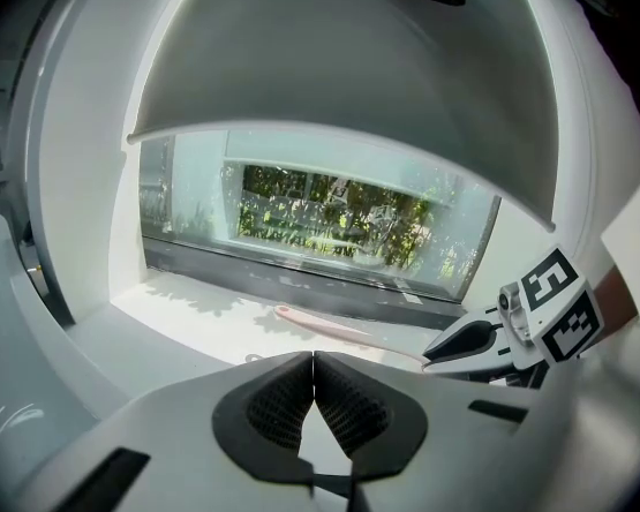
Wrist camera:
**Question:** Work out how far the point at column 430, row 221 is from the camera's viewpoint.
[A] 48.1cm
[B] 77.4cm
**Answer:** [A] 48.1cm

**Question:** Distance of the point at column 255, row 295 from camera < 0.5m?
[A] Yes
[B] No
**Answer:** [A] Yes

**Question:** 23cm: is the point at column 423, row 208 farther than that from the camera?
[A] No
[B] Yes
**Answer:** [B] Yes

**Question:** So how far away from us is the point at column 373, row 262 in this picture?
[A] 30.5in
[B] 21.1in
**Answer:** [B] 21.1in

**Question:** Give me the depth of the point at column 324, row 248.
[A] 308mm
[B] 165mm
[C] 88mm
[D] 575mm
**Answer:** [D] 575mm

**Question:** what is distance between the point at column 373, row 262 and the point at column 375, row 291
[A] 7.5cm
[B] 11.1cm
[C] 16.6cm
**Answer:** [C] 16.6cm

